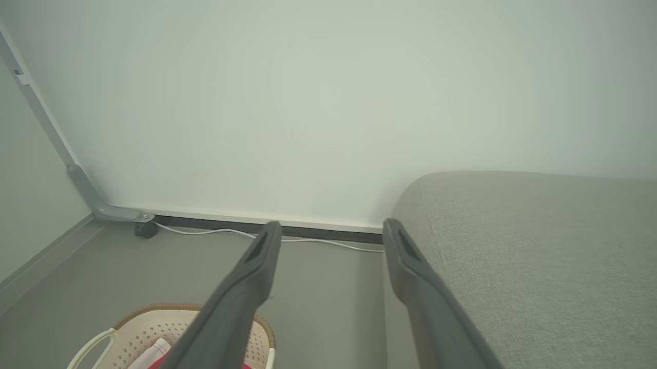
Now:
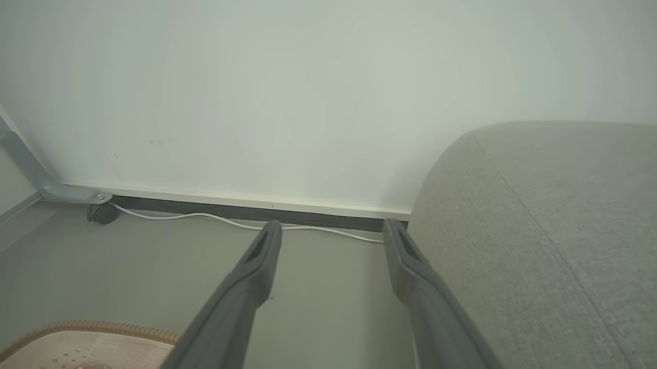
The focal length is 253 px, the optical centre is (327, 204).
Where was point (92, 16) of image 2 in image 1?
[157, 89]
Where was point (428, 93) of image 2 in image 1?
[396, 145]
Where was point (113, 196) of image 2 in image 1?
[155, 215]
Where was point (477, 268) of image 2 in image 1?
hidden
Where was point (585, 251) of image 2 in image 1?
[445, 250]
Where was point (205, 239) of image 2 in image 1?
[231, 249]
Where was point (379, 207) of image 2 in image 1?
[365, 223]
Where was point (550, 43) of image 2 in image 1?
[476, 114]
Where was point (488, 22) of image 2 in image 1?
[433, 103]
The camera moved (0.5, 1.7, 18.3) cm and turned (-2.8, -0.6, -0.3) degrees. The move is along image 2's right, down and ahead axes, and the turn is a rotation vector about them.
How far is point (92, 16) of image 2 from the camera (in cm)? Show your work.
Same point in image 1: (157, 89)
Lens distortion: too large to triangulate
Depth by eye ≈ 41.6 cm
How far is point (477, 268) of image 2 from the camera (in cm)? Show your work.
Same point in image 1: hidden, so can't triangulate
Depth by eye ≈ 19.6 cm
